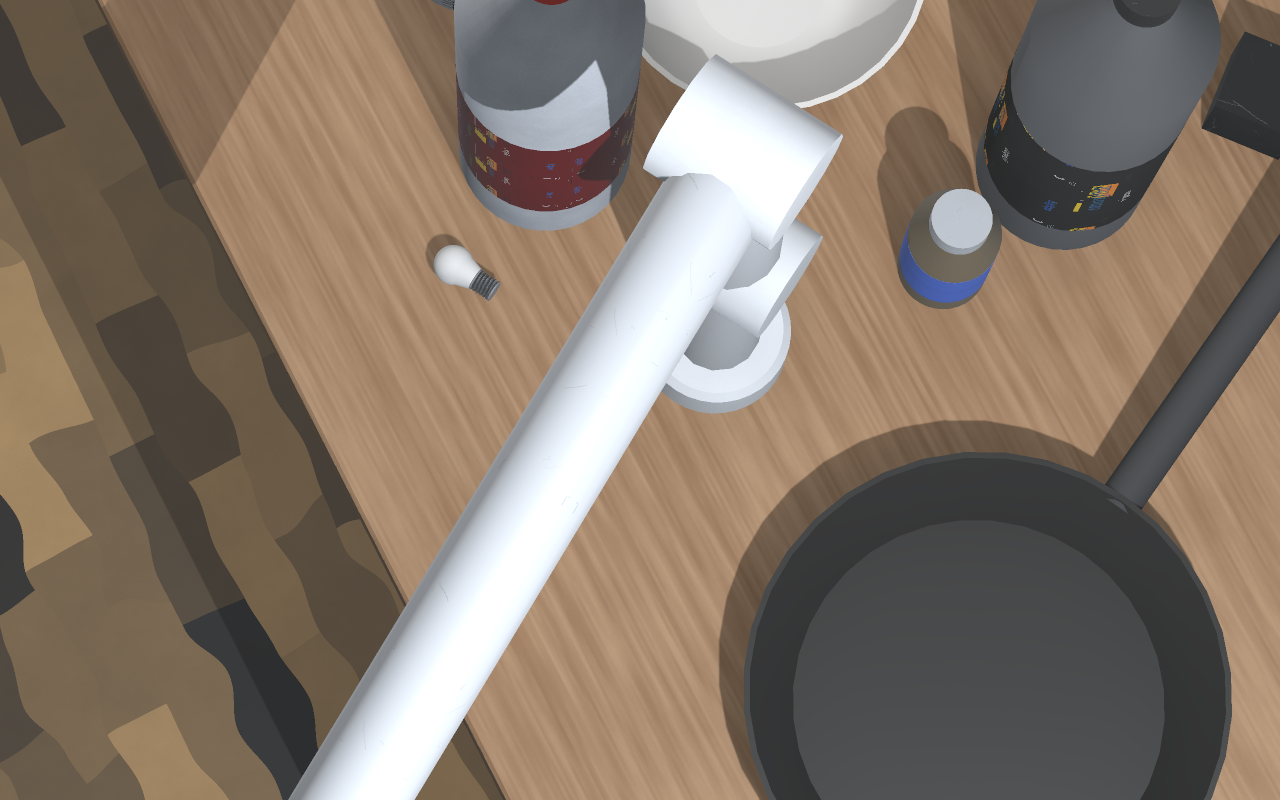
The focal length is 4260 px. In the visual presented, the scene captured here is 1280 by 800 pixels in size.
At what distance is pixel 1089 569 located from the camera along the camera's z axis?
7.016 ft

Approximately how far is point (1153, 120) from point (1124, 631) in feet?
1.005

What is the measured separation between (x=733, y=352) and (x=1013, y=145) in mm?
170

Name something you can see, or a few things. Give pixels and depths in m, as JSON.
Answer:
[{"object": "bottle", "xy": [949, 248], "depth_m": 2.080}]

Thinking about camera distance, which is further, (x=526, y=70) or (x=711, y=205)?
(x=526, y=70)

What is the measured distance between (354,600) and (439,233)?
73.4 cm

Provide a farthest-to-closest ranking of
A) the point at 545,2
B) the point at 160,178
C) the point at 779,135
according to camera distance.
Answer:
the point at 160,178
the point at 545,2
the point at 779,135

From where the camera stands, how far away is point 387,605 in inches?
112.69

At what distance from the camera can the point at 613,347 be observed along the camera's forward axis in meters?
1.722

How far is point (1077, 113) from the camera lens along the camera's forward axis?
194.9cm

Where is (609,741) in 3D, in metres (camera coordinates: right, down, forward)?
(-0.015, 0.170, 2.117)

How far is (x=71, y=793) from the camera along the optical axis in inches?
111.41

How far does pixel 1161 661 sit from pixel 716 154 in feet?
1.695

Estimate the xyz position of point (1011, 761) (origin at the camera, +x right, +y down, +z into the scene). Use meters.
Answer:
(0.185, 0.180, 2.117)

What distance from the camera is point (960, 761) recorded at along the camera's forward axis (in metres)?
2.116

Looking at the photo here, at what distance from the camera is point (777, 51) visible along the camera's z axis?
2.188 meters

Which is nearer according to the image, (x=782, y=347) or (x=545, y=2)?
(x=545, y=2)

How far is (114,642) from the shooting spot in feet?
9.355
